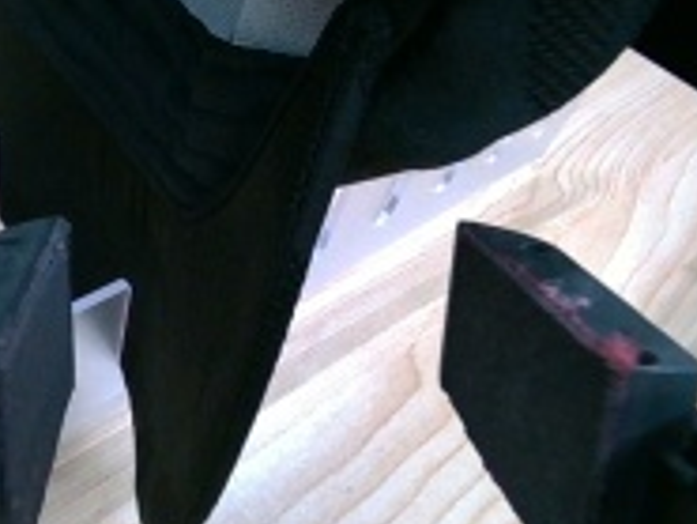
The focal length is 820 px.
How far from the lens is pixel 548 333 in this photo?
0.09 m

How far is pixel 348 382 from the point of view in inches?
11.33

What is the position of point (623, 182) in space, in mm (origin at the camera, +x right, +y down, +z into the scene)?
(131, -39, 436)

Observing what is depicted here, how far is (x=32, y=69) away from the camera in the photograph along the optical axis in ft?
0.61

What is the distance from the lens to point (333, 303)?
31.0cm

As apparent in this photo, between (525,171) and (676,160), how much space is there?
0.347 feet

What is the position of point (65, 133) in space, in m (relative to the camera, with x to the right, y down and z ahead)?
(-0.068, -0.031, 0.189)

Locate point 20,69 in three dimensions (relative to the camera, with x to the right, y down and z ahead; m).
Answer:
(-0.081, -0.048, 0.191)

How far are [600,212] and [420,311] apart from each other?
132mm

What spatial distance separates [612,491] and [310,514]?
0.18 meters

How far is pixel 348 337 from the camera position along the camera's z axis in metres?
0.30

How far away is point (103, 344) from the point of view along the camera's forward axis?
20.5 centimetres

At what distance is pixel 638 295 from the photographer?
0.38 meters

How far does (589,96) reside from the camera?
0.49m

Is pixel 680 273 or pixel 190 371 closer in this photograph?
pixel 190 371

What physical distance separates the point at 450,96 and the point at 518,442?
0.132 ft

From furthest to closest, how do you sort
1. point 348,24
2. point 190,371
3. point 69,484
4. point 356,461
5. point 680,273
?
point 680,273 > point 356,461 > point 69,484 > point 190,371 > point 348,24

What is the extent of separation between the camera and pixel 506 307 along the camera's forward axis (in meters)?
0.09

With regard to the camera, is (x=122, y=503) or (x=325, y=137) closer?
(x=325, y=137)

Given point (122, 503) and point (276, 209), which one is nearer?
point (276, 209)

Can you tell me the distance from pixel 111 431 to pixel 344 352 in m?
0.09

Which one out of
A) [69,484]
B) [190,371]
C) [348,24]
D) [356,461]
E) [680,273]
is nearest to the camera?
[348,24]

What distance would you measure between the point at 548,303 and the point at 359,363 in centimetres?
21.0
